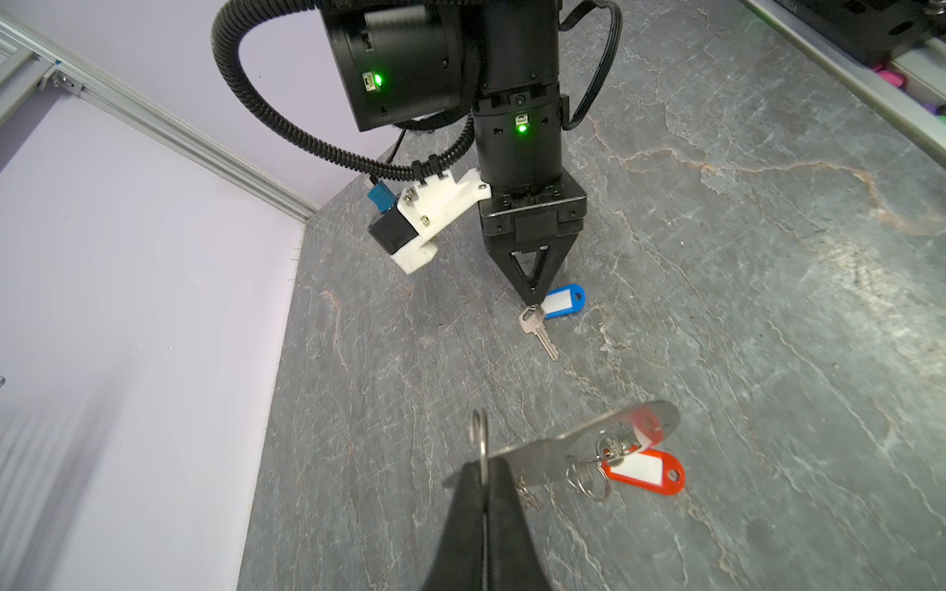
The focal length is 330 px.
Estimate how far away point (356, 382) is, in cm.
41.0
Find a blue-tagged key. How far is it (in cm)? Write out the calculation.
Pixel: (563, 302)
Edge pixels: (542, 308), (585, 294)
Size in the image = sqrt((585 - 542)**2 + (308 - 294)**2) = 45 px
True size ~ 3.7 cm
Distance from the camera = focal length * true size / size in the image = 330 * 3.7 / 45 = 27.1 cm
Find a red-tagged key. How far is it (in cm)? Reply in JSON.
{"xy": [652, 469], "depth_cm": 20.4}
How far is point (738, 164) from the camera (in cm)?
24.0
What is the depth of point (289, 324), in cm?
57.8
